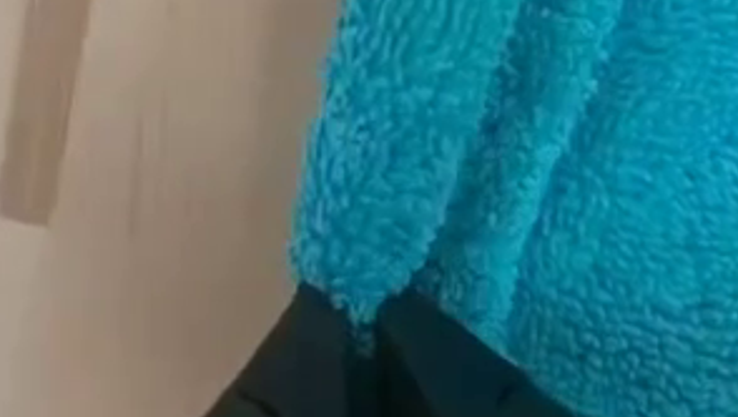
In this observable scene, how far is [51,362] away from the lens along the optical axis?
12.3cm

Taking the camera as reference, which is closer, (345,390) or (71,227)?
(345,390)

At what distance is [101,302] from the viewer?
124 millimetres

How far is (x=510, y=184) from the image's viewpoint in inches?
4.90

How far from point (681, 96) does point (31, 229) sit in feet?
0.338

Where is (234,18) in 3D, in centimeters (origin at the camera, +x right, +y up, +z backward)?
(-2.2, 3.0, -12.8)

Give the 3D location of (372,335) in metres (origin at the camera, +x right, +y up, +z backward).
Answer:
(0.000, -0.014, -0.091)

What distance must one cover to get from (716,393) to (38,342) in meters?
0.104

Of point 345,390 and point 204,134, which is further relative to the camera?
point 204,134

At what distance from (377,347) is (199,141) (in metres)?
0.054

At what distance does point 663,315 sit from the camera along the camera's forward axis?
0.131m

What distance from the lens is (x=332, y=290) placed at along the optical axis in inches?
4.01

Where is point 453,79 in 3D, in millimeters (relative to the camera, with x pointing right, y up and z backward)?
(11, 18, -118)

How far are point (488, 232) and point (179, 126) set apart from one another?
50 millimetres

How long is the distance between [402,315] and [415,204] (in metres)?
0.024

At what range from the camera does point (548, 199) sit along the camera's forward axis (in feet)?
0.422

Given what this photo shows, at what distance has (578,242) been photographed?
0.129 metres

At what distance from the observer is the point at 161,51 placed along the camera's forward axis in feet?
0.415

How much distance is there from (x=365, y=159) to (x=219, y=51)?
3.3cm

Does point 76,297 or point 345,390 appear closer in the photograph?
point 345,390

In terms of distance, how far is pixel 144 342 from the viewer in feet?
0.410
